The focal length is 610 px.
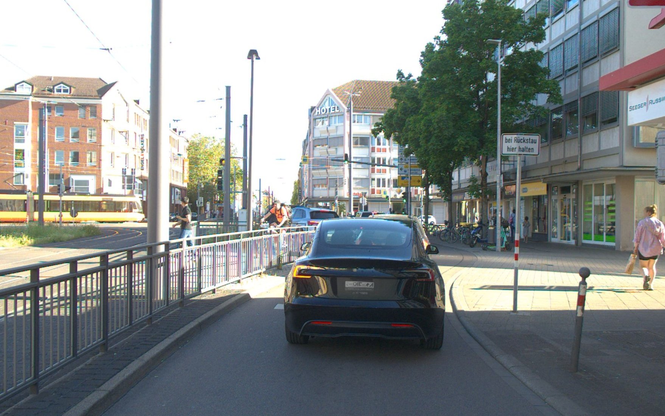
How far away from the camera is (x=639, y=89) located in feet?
30.1

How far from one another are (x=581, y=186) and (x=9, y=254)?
965 inches

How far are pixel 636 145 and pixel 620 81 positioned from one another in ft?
59.4

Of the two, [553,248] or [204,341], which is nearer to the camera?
[204,341]

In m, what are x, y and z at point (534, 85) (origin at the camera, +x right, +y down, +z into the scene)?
(9.74, -5.61, 29.58)

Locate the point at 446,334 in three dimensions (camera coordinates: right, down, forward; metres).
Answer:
(1.27, 1.35, 6.84)

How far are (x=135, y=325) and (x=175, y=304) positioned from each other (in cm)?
154

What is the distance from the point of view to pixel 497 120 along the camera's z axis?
27.2m

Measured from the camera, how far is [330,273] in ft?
21.0

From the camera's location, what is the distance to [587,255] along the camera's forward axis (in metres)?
23.2

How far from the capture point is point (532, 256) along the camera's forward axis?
2232 cm

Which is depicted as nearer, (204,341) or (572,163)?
(204,341)

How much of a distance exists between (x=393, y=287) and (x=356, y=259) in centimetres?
48

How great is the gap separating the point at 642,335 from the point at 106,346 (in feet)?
20.9

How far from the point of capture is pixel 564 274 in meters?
15.7

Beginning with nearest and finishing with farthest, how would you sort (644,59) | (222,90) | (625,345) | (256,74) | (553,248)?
(625,345), (644,59), (256,74), (222,90), (553,248)

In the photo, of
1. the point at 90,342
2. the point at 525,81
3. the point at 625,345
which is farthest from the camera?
the point at 525,81

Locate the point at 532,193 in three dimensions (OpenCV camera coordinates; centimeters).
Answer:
(1026, -68, 3140)

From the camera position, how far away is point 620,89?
381 inches

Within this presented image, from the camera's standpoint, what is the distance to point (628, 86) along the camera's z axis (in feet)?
30.7

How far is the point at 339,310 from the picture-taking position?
250 inches

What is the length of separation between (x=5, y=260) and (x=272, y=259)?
27.3 ft

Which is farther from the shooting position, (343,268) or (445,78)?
(445,78)
